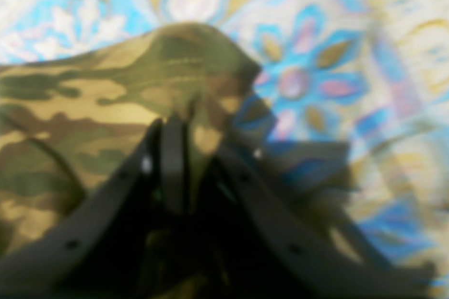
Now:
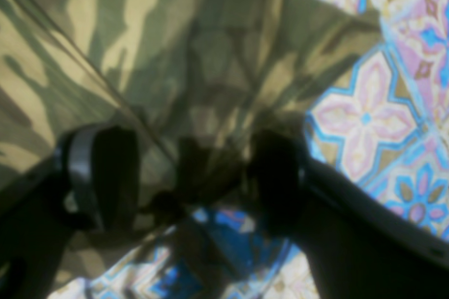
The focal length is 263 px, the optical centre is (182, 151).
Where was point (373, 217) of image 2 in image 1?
on the gripper
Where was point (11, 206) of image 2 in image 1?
on the gripper
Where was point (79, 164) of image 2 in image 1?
moved
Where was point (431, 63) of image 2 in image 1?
out of view
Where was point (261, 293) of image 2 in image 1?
out of view
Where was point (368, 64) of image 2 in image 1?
out of view
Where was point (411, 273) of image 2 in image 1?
on the gripper
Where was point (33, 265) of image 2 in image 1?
on the gripper
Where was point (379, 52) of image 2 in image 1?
out of view
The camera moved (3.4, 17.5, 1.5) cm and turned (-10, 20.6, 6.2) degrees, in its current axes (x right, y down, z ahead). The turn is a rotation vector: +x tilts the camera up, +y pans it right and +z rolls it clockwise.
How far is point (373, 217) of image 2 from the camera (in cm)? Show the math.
Match in image 1: it moves with the camera, so can't triangulate
Depth ≈ 6.1 cm
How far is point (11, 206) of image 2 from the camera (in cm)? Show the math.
Match in image 1: it moves with the camera, so can't triangulate
Depth ≈ 6.5 cm
